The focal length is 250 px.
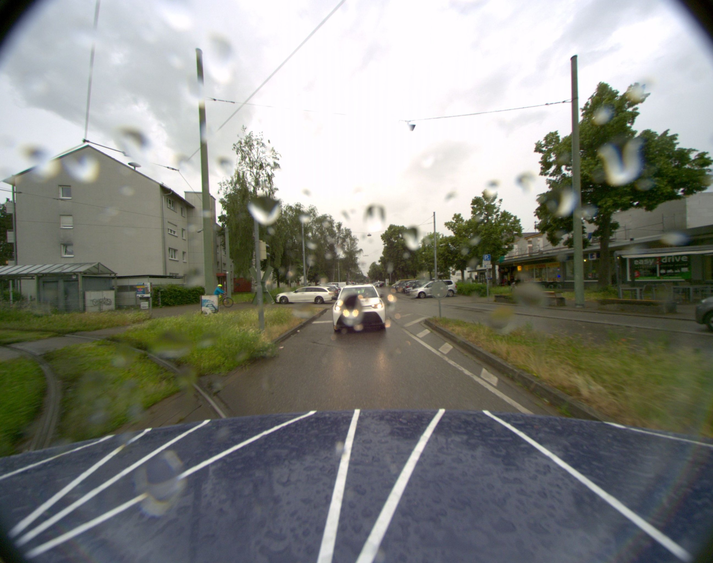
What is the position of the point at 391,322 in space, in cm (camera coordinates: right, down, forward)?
(138, 155, 1021)

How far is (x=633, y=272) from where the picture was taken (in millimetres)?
19252

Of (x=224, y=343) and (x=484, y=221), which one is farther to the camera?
(x=484, y=221)

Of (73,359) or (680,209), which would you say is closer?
(73,359)

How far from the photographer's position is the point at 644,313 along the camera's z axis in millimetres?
9385

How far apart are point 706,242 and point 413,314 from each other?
18803 millimetres

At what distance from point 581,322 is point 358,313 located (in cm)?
824

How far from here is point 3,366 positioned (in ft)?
16.5

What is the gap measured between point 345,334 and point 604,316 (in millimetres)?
10350

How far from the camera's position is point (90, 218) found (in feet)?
75.6

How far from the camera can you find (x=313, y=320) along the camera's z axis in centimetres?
1167

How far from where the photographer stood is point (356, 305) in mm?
7943

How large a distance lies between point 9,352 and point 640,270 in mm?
34997

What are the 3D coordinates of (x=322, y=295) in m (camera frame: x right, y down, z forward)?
(-2.95, 0.97, 20.68)

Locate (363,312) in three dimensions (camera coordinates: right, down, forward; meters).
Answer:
(0.17, 0.85, 7.63)

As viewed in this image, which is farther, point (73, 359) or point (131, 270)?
point (131, 270)

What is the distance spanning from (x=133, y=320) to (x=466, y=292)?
23731mm

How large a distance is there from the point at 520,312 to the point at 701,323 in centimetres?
591

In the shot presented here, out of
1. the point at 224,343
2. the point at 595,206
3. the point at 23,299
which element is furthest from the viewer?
the point at 23,299

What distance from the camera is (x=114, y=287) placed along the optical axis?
18.4 m

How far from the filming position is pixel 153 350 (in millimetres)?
6533

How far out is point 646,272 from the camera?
65.1ft

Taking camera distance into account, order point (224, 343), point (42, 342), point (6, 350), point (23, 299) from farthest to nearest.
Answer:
1. point (23, 299)
2. point (42, 342)
3. point (6, 350)
4. point (224, 343)
